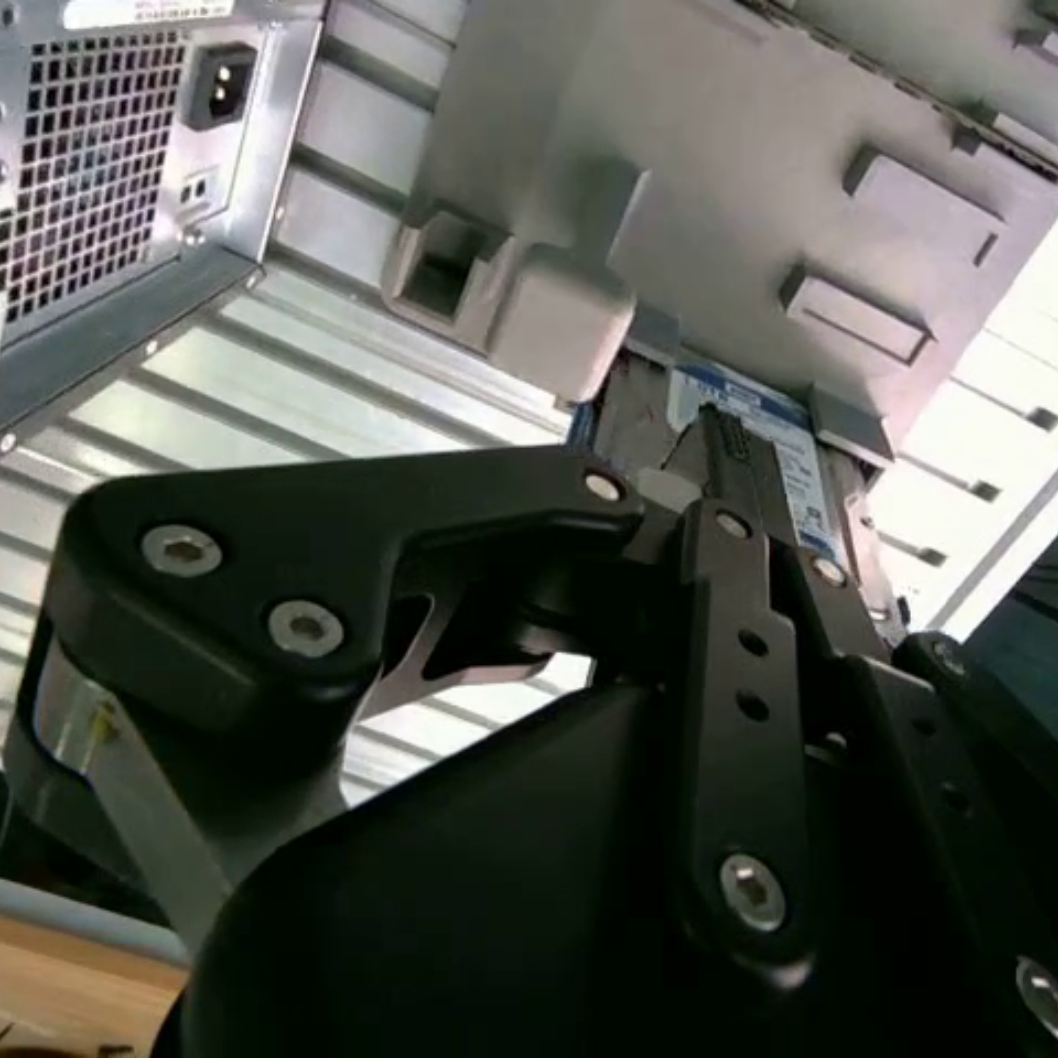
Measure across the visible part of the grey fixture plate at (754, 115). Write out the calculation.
Real size ≈ 22.3 cm
Edge pixels: (439, 105), (1045, 231)
Size in the image = √((1045 - 439)² + (231 - 105)²) = 619 px
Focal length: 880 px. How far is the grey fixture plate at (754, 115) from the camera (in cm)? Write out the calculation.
Depth = focal length · real size / size in the image = 880 · 22.3 / 619 = 31.7 cm
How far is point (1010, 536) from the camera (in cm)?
39.7
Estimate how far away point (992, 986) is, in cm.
6.5
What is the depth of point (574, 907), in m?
0.066
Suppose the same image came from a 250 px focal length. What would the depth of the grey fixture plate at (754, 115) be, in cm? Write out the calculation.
Depth = focal length · real size / size in the image = 250 · 22.3 / 619 = 9.0 cm
